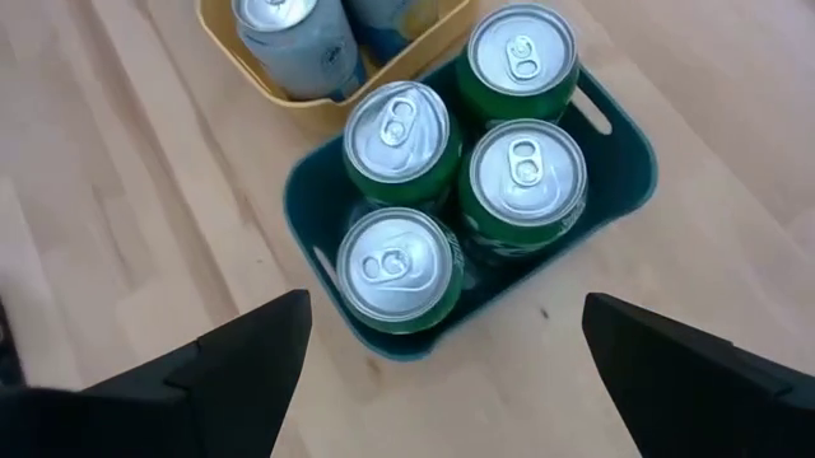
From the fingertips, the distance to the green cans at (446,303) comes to 3.4in.
